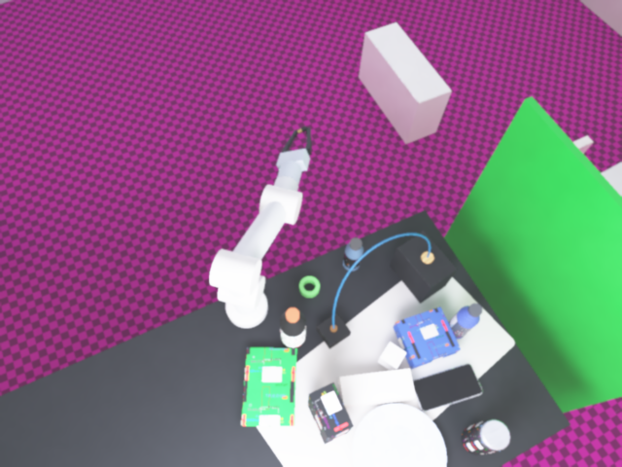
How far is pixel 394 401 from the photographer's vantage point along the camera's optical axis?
1.160 m

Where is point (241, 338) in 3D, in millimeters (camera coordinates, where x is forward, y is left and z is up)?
(1230, 174, -261)

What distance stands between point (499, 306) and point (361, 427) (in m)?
0.723

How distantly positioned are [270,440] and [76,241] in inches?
63.01

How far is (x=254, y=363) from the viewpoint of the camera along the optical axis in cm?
118.1

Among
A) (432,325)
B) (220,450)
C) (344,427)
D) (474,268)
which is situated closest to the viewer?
(344,427)

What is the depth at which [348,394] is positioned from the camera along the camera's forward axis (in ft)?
3.712

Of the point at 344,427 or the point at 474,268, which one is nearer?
the point at 344,427

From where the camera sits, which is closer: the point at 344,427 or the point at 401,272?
the point at 344,427

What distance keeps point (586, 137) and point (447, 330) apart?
64.69 inches

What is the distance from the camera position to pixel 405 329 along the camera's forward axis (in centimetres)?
120.4

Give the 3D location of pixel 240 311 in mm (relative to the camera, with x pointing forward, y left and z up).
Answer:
(1199, 172, -191)

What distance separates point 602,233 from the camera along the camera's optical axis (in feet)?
3.555

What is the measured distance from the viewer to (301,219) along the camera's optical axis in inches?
93.55

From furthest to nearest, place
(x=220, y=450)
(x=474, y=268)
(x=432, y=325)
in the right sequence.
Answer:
(x=474, y=268) → (x=432, y=325) → (x=220, y=450)

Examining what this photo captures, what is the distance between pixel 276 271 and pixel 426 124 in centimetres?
108.0

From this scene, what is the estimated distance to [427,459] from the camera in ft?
3.632

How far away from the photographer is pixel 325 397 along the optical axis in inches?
40.06

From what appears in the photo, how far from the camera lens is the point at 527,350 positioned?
155.2cm

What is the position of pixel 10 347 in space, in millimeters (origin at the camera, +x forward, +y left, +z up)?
(2062, 1261, -479)

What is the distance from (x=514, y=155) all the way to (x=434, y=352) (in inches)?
21.09

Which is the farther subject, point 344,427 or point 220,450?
point 220,450

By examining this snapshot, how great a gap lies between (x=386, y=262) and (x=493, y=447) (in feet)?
1.698
